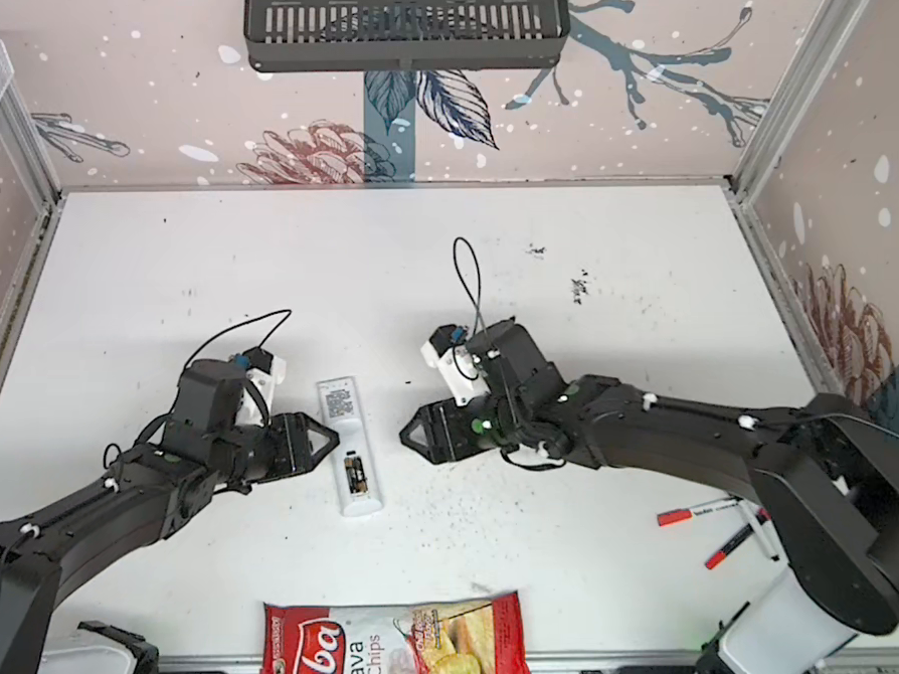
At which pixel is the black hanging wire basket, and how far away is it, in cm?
(300, 22), 97.0 cm
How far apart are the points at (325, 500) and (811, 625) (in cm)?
52.1
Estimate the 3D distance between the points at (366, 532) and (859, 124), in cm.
84.5
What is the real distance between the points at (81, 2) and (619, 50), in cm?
79.3
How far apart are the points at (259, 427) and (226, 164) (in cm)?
59.3
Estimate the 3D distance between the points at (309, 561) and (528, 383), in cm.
35.0
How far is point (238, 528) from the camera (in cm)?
87.9
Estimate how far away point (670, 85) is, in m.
1.148
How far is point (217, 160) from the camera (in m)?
1.267
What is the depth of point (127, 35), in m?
1.093
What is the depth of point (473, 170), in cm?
128.0
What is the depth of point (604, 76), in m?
1.137
